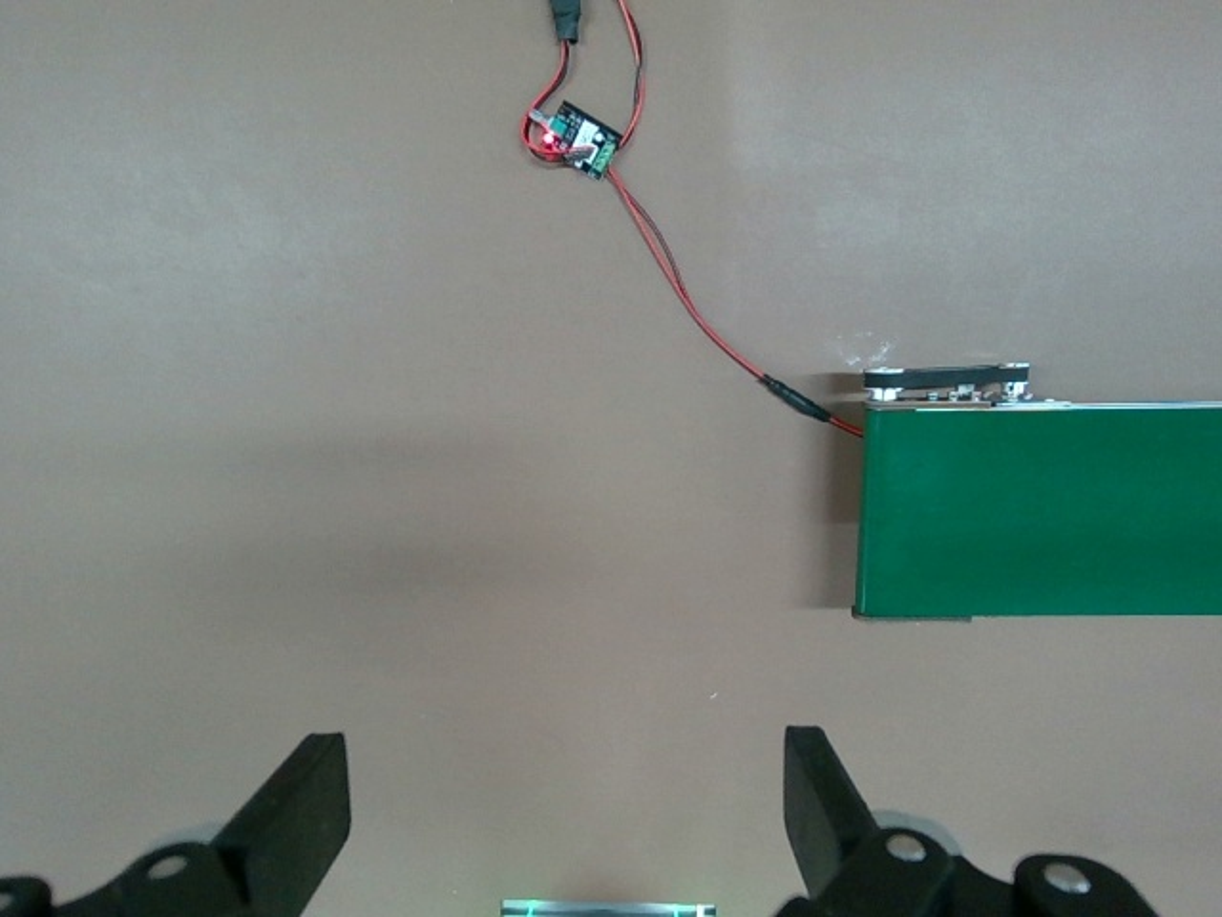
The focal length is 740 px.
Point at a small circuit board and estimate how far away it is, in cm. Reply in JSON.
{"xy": [583, 134], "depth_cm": 51.9}
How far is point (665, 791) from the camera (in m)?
0.64
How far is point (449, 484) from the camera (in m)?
0.59
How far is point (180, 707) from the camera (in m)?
0.64
